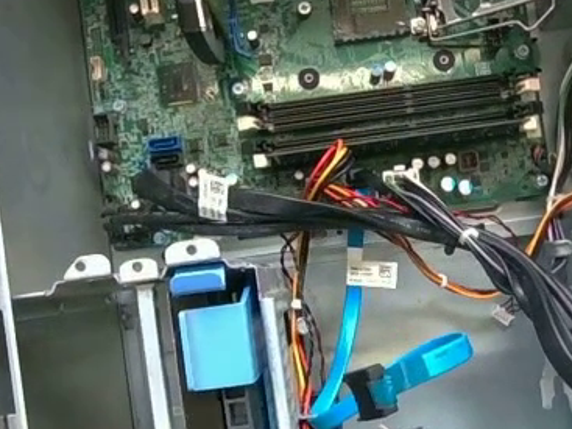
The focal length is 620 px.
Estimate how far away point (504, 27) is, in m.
0.338
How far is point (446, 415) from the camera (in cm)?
35.7
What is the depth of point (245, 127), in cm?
32.3
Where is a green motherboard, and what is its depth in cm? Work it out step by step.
Location: (323, 44)
Edge pixels: (86, 43), (530, 38)
Apparent span = sqrt((530 - 86)**2 + (43 - 38)**2) = 444 px
Physical span ~ 24.7 cm
Depth = focal length * physical span / apparent span = 620 * 24.7 / 444 = 34.5 cm
